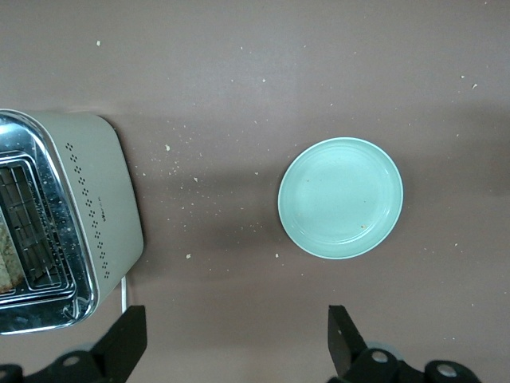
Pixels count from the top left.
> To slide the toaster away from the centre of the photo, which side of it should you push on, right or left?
Right
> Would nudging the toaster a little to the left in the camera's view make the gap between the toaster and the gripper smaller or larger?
Larger
